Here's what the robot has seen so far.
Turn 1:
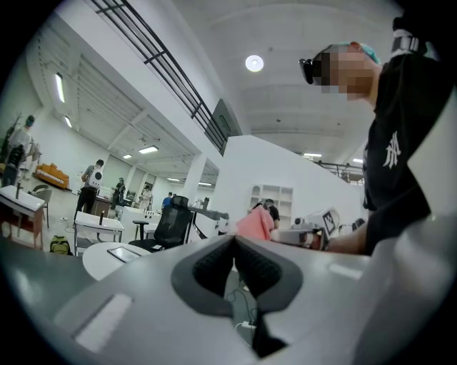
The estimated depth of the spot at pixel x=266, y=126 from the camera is 19 ft.
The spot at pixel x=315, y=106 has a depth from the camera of 11 ft.
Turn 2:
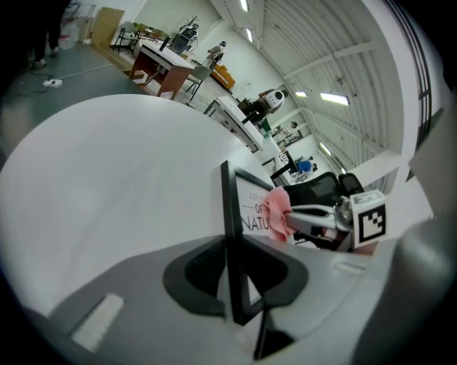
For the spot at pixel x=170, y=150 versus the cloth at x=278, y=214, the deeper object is the cloth at x=278, y=214.
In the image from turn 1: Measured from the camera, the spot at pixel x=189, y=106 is 7 ft away.
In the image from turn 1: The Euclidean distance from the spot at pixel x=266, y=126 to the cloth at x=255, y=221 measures 22 ft.
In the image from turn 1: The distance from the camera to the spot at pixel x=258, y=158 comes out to 10 ft.
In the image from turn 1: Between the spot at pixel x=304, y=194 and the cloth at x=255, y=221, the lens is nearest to the cloth at x=255, y=221.
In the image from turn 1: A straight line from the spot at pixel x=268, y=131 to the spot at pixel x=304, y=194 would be 16 ft long.
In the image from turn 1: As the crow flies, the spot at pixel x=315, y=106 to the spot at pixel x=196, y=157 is 18 ft.
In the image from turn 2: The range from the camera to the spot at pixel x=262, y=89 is 14 ft.
